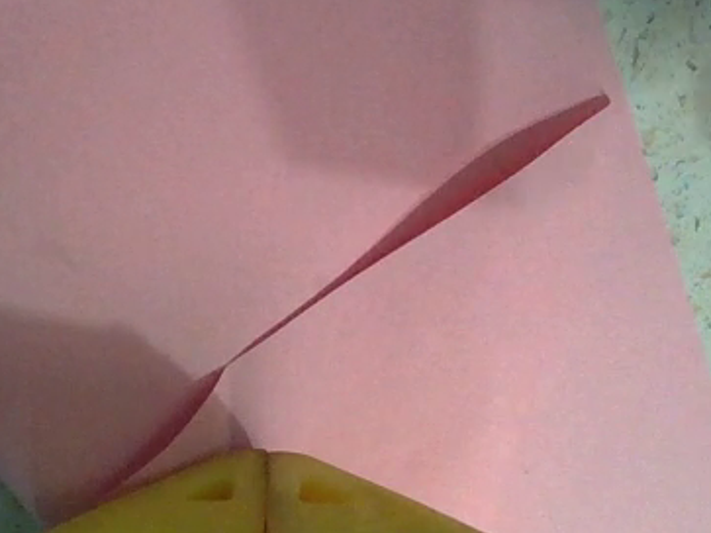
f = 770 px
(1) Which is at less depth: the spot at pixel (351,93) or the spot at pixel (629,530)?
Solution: The spot at pixel (351,93).
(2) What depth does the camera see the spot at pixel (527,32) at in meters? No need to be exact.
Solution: 0.11 m.
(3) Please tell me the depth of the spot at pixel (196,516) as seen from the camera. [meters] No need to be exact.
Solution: 0.07 m.
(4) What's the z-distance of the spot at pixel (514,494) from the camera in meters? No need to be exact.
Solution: 0.12 m.
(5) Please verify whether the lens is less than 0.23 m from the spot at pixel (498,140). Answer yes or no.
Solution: Yes.
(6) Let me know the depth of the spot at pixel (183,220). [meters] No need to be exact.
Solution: 0.08 m.
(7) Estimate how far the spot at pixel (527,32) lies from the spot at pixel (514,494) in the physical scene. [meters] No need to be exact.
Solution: 0.07 m.
